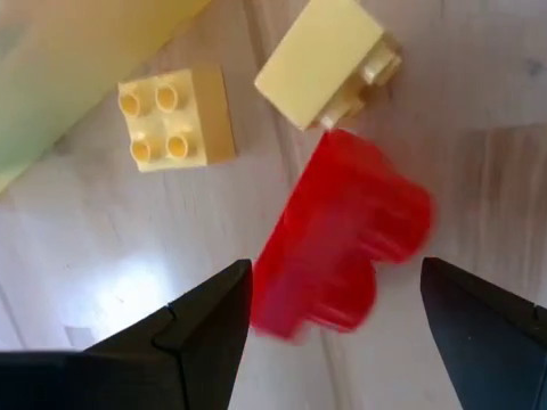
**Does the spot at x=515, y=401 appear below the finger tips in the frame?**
yes

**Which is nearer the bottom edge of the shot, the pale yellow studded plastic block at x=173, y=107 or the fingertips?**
the fingertips

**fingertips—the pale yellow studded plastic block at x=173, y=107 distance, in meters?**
0.07

